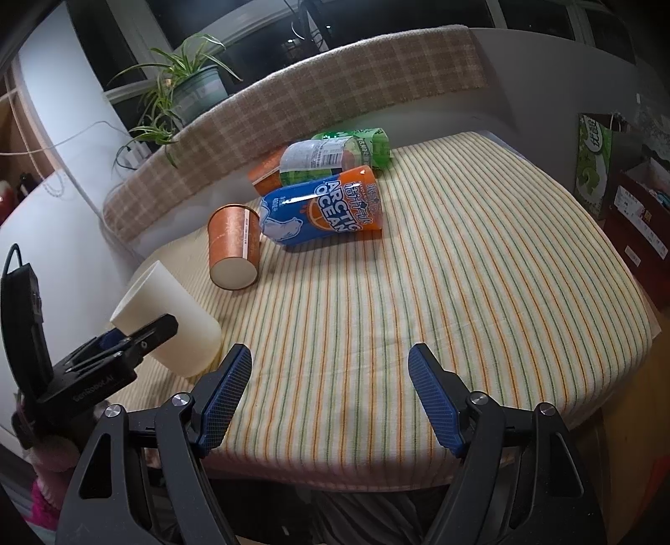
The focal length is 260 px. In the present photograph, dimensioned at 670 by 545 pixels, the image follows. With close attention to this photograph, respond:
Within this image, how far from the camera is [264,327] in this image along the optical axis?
8.98 inches

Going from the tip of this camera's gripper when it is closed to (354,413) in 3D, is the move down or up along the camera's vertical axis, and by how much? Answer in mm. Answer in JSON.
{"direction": "down", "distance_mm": 49}

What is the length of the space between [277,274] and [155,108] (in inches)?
20.59

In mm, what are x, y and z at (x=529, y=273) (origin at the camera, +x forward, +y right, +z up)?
(154, 152, 4)

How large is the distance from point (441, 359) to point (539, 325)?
2.94 inches

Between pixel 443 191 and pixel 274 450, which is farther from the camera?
pixel 443 191

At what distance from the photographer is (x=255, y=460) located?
5.83 inches

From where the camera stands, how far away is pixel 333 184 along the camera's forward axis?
0.746 ft

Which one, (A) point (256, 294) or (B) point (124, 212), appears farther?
(B) point (124, 212)

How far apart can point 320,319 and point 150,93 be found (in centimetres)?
85.1

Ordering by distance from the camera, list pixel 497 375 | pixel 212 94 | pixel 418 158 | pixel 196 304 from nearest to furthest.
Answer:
pixel 497 375 < pixel 196 304 < pixel 418 158 < pixel 212 94

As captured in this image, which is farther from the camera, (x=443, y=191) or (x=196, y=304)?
(x=443, y=191)

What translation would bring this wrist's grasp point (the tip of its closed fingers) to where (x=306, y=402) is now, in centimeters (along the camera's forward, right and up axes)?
(3.5, -1.7, -4.9)

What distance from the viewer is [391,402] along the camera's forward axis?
143 millimetres

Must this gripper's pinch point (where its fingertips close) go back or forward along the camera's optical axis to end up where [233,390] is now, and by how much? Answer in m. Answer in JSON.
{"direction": "back", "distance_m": 0.041}

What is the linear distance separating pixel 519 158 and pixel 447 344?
27.2 centimetres

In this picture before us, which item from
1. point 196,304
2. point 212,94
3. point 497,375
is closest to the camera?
point 497,375

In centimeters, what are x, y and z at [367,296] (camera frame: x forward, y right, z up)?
(20.8, 3.1, -1.4)

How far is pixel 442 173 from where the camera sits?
28.2cm

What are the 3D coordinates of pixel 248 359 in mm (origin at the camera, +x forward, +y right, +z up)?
(109, -37, -36)

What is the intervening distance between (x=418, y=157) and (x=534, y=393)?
331 millimetres

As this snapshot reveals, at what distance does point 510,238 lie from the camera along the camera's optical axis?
18.1 centimetres

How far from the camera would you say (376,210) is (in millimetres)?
228

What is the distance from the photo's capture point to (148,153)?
591mm

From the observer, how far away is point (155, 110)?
0.396m

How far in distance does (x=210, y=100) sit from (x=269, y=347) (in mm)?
560

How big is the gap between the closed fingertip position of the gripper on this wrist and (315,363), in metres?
0.061
